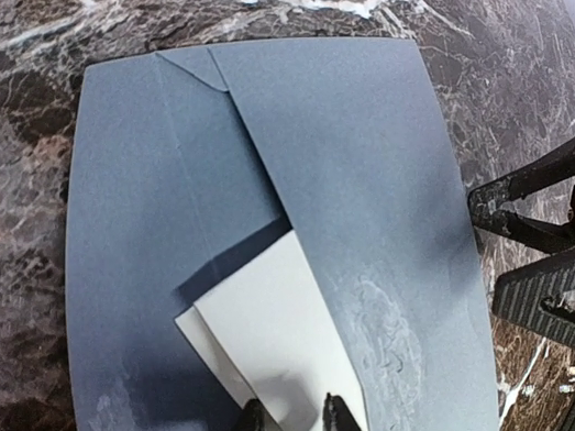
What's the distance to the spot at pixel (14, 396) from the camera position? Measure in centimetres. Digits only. 6.5
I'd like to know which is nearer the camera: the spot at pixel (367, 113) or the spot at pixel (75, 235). spot at pixel (75, 235)
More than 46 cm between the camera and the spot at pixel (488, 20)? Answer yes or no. no
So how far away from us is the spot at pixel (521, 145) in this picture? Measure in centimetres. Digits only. 19.2
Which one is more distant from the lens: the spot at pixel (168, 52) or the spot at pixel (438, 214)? spot at pixel (438, 214)
